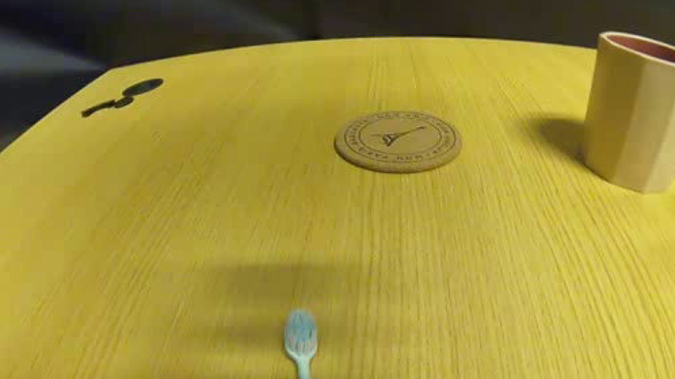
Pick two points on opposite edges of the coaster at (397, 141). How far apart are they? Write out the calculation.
True size ≈ 8.9 cm
Edges: (334, 142), (460, 142)
Size in pixels = 460 - 334 = 126 px
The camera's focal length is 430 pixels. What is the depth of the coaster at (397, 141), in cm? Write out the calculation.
Depth = focal length · true size / size in pixels = 430 · 8.9 / 126 = 30.4 cm
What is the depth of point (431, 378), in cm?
15.8
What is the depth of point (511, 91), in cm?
35.1
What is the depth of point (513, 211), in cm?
22.9
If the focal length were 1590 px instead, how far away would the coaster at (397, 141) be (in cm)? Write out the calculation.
Depth = focal length · true size / size in pixels = 1590 · 8.9 / 126 = 112.3 cm
